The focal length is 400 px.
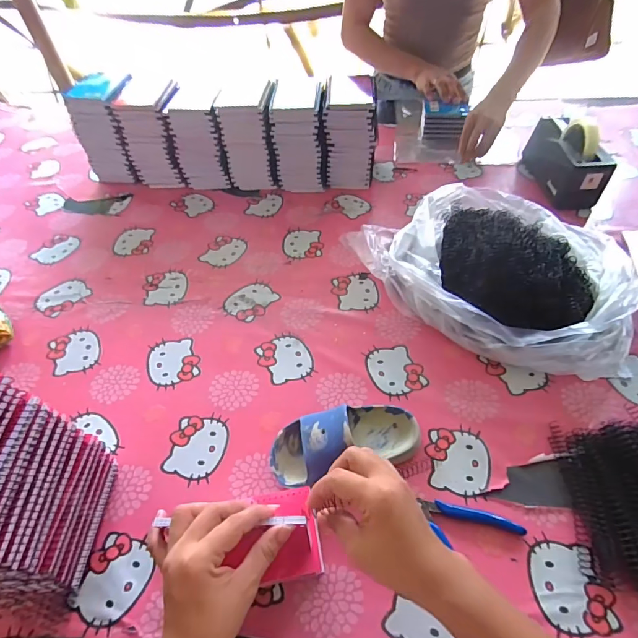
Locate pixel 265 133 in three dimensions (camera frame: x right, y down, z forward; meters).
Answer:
(-0.102, -0.351, 0.777)

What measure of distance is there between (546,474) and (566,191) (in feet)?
1.780

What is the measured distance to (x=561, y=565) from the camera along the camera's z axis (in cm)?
40.2

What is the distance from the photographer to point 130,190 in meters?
0.877

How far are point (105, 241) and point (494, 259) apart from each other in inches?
27.07

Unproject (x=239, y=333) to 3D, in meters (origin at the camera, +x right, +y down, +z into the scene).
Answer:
(-0.121, 0.022, 0.618)

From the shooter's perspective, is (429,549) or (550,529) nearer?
(429,549)

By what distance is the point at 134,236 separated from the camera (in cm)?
78.2

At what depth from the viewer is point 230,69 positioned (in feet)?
5.141

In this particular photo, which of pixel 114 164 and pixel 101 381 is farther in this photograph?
pixel 114 164

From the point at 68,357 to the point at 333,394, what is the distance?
0.401 metres

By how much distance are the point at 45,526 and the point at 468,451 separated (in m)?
0.447

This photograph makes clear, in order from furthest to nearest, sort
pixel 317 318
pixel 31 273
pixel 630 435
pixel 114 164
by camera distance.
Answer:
1. pixel 114 164
2. pixel 31 273
3. pixel 317 318
4. pixel 630 435

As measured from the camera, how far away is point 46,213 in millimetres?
850

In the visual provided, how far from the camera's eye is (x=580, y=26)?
1403 millimetres

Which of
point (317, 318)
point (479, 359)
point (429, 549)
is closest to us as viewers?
point (429, 549)

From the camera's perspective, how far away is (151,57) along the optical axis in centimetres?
145.5

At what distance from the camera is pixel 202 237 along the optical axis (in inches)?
30.25

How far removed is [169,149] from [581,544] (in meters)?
0.898

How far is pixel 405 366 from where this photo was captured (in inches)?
22.36

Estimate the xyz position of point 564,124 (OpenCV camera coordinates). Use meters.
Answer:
(0.484, -0.382, 0.802)

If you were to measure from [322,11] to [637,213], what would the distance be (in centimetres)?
127.8
